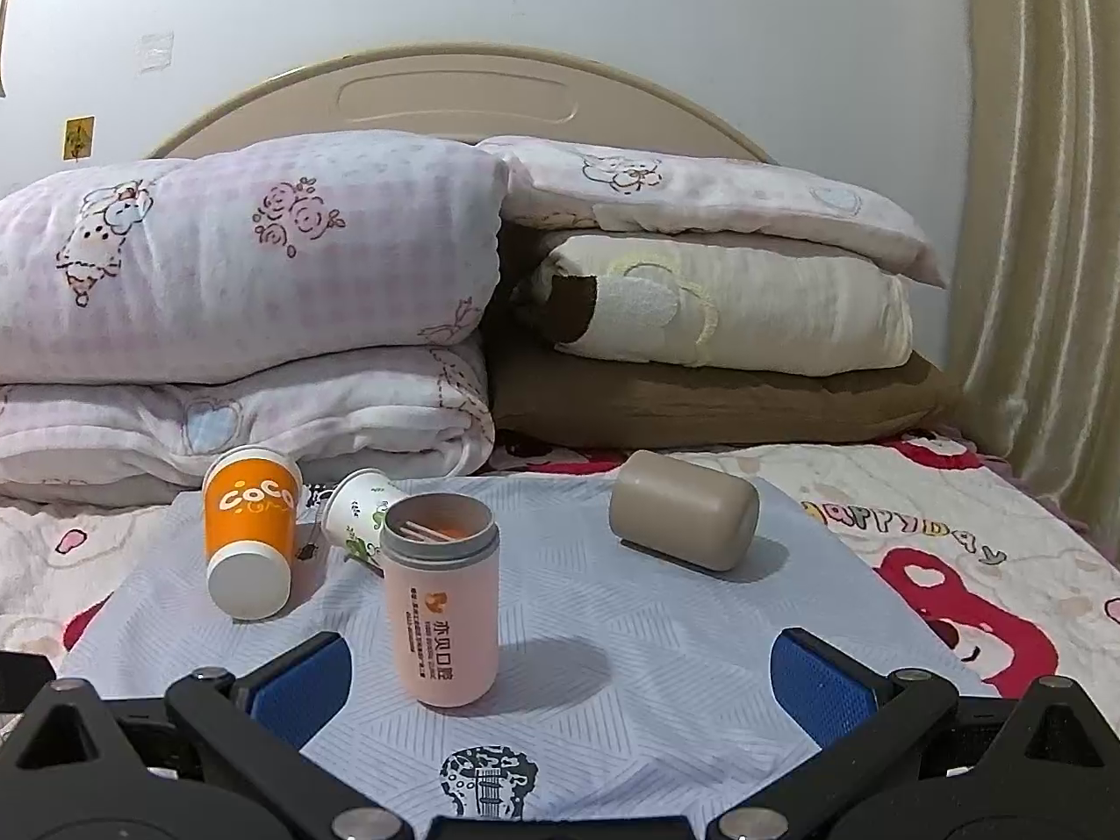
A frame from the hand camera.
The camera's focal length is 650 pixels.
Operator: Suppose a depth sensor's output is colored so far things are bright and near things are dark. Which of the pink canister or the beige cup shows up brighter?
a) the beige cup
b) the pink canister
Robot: a
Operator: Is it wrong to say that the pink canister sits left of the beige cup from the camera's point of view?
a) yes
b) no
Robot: b
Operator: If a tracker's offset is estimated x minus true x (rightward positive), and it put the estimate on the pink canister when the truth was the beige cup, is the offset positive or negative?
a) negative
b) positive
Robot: a
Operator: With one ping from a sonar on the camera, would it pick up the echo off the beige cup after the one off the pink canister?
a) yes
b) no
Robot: a
